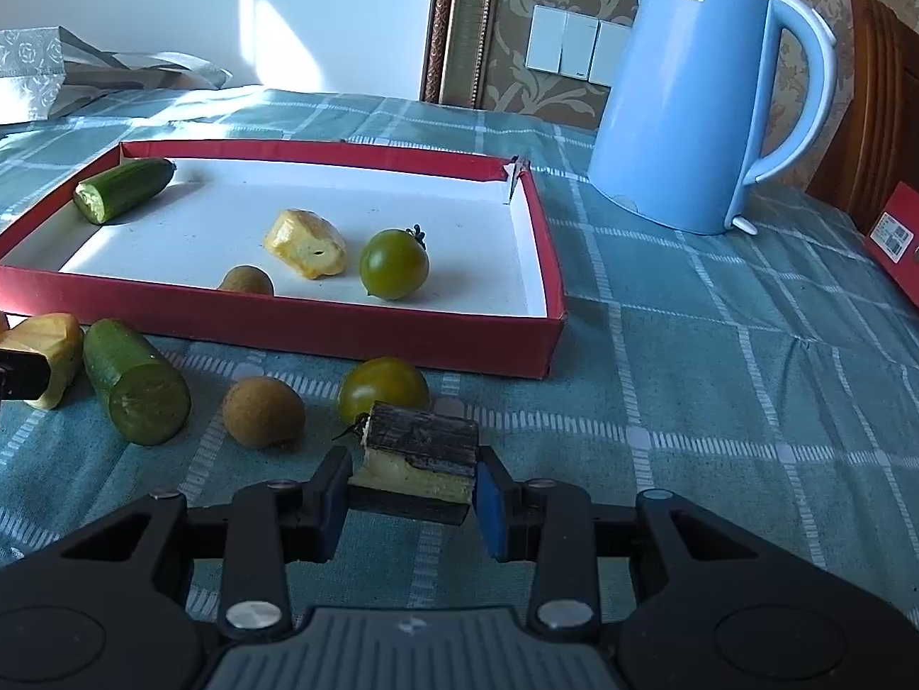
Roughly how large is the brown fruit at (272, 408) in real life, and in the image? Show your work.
Physical span ≈ 3.1 cm
Endpoints: (223, 421), (302, 401)
Apparent span = √((302 - 223)² + (421 - 401)²) = 81 px
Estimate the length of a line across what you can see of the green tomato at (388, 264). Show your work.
Physical span ≈ 3.5 cm
Endpoints: (359, 270), (427, 258)
Apparent span = √((427 - 359)² + (270 - 258)²) = 69 px
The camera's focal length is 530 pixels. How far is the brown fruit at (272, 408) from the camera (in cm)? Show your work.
Distance = focal length × physical span / apparent span = 530 × 3.1 / 81 = 20.3 cm
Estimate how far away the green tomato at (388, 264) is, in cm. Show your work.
Distance = focal length × physical span / apparent span = 530 × 3.5 / 69 = 26.9 cm
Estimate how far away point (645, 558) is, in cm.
7.5
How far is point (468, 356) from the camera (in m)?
0.23
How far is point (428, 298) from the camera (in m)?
0.28
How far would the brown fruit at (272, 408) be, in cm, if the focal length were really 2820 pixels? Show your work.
Distance = focal length × physical span / apparent span = 2820 × 3.1 / 81 = 107.9 cm
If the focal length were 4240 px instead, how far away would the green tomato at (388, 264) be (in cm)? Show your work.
Distance = focal length × physical span / apparent span = 4240 × 3.5 / 69 = 215.1 cm
